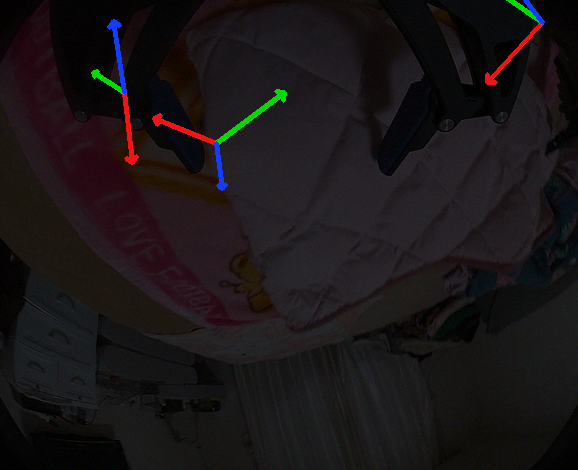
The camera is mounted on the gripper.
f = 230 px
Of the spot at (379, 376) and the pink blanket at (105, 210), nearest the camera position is the pink blanket at (105, 210).
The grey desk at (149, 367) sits 1.1m from the camera.
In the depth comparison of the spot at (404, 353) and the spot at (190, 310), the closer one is the spot at (190, 310).
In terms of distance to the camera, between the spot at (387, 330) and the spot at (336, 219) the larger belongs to the spot at (387, 330).
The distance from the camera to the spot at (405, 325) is 2.0m.
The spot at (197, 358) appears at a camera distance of 2.1m.
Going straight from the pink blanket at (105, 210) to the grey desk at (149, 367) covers 1.5m.
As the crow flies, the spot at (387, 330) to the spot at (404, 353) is 0.4m.
